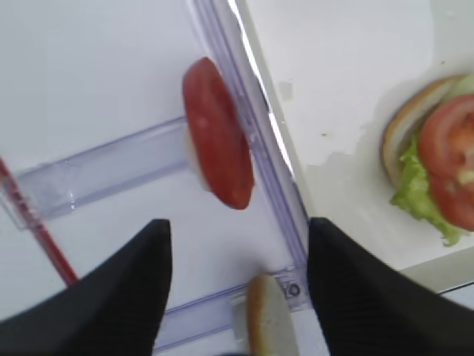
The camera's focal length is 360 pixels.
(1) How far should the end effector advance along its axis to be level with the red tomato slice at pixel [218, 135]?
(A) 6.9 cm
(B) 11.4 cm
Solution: A
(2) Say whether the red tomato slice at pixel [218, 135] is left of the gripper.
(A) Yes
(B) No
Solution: A
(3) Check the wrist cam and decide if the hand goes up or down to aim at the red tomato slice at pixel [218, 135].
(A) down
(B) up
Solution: B
